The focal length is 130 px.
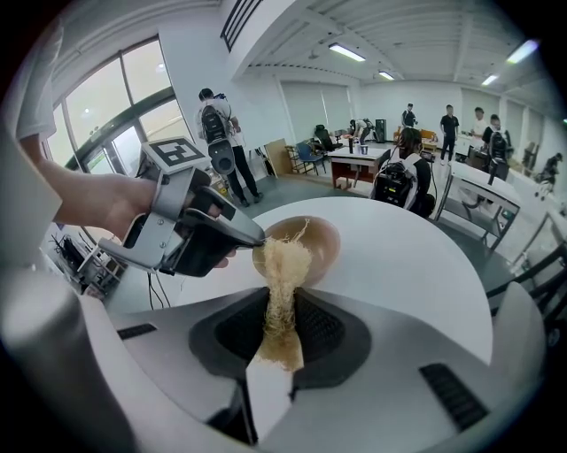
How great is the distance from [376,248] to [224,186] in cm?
245.9

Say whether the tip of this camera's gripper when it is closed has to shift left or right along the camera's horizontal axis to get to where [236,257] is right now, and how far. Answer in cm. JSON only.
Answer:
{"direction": "left", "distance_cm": 8.7}

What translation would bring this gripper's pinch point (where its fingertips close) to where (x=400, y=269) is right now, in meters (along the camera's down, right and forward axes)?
(0.010, 0.171, 0.040)

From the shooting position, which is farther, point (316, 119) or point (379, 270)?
point (316, 119)

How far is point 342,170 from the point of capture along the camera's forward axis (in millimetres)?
1691

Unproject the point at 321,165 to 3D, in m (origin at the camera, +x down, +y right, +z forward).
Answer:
(-1.567, 0.998, 3.334)

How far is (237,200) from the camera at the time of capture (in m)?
2.410

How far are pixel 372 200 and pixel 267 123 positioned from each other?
350.3cm

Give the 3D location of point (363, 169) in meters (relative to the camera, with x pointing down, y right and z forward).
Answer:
(-0.716, 1.035, 1.514)

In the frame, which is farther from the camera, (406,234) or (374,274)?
(406,234)

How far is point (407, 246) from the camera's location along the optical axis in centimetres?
16.8

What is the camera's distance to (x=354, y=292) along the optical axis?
0.484ft

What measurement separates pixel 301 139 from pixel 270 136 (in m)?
1.018

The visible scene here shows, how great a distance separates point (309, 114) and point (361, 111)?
274.4 cm

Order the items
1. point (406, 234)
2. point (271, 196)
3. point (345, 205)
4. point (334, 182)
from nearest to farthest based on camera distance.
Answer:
point (406, 234), point (345, 205), point (334, 182), point (271, 196)

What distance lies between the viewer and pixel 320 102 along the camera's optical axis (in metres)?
3.248

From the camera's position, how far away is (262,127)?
2.757 m

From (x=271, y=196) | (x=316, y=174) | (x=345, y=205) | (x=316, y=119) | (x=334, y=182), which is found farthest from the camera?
(x=316, y=119)

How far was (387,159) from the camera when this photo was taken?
0.805m

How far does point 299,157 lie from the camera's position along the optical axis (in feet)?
10.031

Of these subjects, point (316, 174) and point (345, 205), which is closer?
point (345, 205)

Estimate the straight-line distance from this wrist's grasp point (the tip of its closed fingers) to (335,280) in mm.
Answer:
103

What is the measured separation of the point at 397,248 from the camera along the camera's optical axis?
173 millimetres

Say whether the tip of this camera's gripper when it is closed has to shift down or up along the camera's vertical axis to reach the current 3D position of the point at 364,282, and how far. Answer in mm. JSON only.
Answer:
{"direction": "down", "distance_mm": 24}

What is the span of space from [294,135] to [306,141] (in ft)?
1.574

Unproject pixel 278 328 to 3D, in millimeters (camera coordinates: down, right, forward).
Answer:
(84, -4, 92)

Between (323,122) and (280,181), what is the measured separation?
2.978 m
